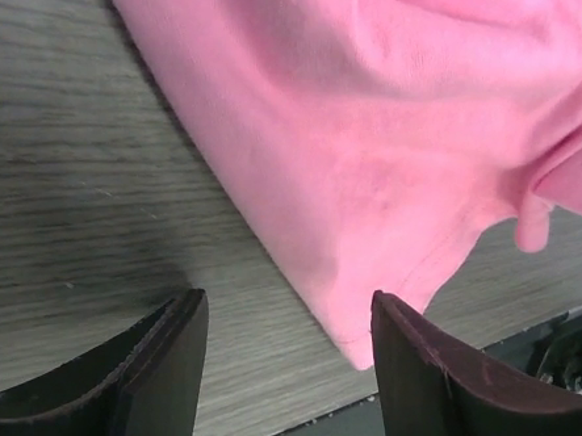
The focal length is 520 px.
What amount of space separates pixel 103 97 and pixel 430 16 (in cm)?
7.8

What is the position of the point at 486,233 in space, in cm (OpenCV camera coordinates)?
(9.5, 0.7, 24.9)

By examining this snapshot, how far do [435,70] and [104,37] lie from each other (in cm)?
7.5

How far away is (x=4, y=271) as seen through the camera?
11.6 cm

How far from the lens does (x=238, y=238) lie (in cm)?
15.4

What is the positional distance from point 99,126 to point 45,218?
0.02 meters

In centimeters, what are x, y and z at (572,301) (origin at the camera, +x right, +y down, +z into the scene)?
(21.0, 6.2, 37.8)

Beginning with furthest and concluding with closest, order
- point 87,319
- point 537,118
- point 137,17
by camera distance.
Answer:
1. point 537,118
2. point 87,319
3. point 137,17

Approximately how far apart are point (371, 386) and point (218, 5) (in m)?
0.19

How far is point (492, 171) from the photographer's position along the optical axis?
179 mm

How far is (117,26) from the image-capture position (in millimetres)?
111

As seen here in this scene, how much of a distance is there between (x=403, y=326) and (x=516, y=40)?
81mm

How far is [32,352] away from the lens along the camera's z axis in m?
0.13

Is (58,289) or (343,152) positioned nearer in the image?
(58,289)

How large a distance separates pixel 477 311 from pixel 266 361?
0.15 metres

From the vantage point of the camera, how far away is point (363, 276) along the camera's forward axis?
0.18m

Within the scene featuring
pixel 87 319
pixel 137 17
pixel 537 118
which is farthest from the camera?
pixel 537 118

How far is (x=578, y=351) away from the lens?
402 mm

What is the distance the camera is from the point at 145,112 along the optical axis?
0.12m

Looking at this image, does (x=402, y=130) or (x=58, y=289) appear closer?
(x=58, y=289)

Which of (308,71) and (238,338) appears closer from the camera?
(308,71)

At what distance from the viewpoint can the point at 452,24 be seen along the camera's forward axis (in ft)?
0.41

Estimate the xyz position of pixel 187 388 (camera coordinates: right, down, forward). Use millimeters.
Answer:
(-25, 41, 122)
